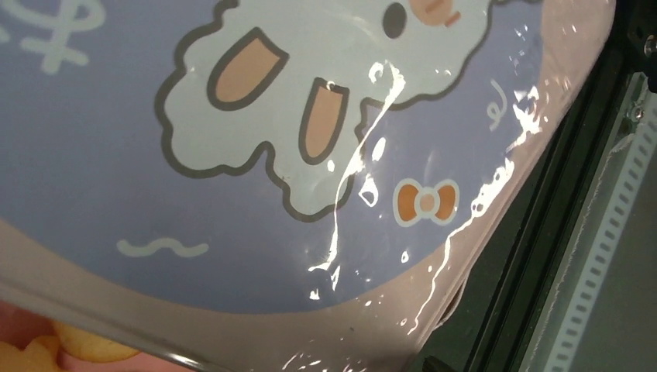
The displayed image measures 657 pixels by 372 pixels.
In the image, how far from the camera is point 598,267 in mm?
284

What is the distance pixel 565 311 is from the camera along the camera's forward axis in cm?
27.2

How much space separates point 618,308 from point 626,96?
19.6 centimetres

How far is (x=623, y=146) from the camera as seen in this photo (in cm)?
26.8

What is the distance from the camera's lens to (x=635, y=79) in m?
0.260

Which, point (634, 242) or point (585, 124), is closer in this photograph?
point (585, 124)

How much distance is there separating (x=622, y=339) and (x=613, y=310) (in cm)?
4.6

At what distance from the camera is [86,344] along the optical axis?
11.9 cm

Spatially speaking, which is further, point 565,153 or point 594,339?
point 594,339

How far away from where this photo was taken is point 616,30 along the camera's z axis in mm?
239

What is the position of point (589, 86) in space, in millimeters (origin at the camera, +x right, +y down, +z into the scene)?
(187, -74, 242)

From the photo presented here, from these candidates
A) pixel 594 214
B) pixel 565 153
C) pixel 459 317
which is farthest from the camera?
pixel 594 214

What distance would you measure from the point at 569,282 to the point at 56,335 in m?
0.324

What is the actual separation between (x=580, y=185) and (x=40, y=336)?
12.85 inches

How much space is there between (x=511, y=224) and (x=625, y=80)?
154 millimetres

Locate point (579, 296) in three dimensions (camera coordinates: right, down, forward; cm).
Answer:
(20.7, 9.0, 27.8)

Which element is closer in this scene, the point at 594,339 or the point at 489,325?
the point at 489,325

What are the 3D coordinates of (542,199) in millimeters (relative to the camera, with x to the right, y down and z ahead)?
(151, 8, 239)

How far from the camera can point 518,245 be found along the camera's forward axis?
23.6 cm

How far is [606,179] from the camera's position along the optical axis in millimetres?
265

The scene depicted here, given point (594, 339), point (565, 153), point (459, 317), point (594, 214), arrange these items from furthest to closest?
1. point (594, 339)
2. point (594, 214)
3. point (565, 153)
4. point (459, 317)

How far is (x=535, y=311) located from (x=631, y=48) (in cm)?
20.6

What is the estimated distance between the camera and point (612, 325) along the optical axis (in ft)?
1.022
